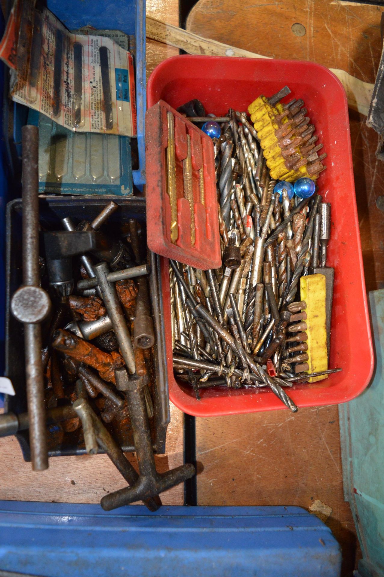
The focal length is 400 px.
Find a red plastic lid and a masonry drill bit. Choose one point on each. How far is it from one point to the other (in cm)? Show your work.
Red plastic lid: at (180, 190), depth ≈ 29.4 cm
Masonry drill bit: at (171, 176), depth ≈ 27.8 cm
Gap across the image ≈ 0.8 cm
Depth gap = 29.4 − 27.8 = 1.6 cm
Straight-line distance = √(gap across the image² + depth gap²) = √(0.8² + 1.6²) = 1.8 cm
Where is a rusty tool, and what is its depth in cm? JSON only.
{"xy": [33, 300], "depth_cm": 23.5}
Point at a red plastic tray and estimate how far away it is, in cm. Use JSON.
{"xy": [332, 188], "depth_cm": 33.1}
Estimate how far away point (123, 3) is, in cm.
32.2
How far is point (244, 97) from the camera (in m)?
0.345
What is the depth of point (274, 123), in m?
0.326
